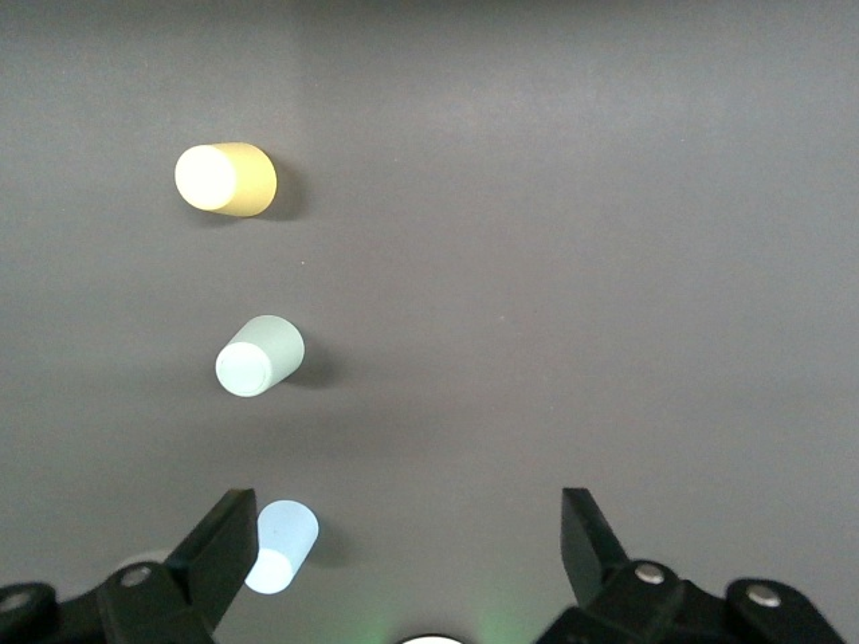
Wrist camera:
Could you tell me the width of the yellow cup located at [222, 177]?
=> 6.3 cm
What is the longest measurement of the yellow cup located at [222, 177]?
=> 10.0 cm
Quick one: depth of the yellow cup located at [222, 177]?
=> 46.4 cm
